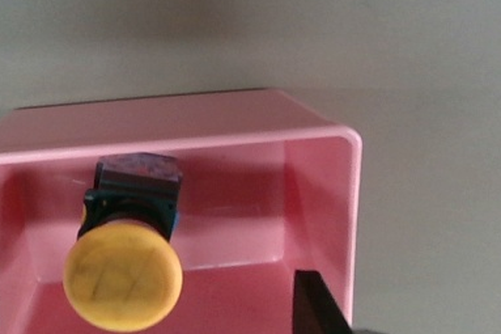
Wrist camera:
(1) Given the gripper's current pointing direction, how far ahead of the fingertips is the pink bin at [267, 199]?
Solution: around 8.8 cm
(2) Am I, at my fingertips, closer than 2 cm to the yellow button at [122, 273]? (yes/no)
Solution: yes
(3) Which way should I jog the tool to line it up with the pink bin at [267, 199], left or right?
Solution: right
